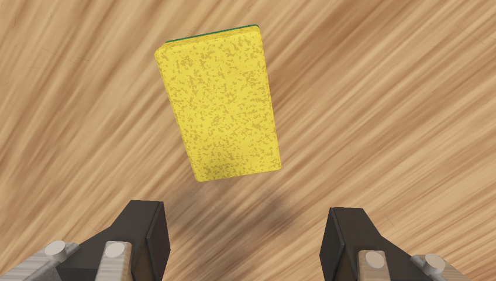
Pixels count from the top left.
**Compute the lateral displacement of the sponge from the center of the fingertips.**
Left 1.8 centimetres.

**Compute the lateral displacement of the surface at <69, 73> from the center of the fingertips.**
Left 13.1 centimetres.

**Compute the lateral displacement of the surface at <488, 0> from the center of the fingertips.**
Right 15.3 centimetres.

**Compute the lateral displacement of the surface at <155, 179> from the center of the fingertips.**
Left 8.3 centimetres.

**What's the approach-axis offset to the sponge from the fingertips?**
11.0 centimetres.

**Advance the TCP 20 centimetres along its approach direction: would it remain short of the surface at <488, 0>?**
No.

